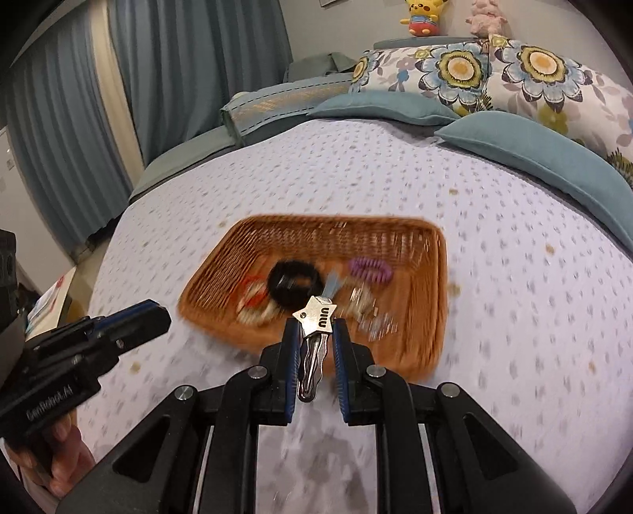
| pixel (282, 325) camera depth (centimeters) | 26.5 |
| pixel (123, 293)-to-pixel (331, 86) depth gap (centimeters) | 63.0 |
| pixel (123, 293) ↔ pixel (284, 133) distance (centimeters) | 87.7 |
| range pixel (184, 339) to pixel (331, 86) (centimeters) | 126.6 |
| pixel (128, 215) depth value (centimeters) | 70.0 |
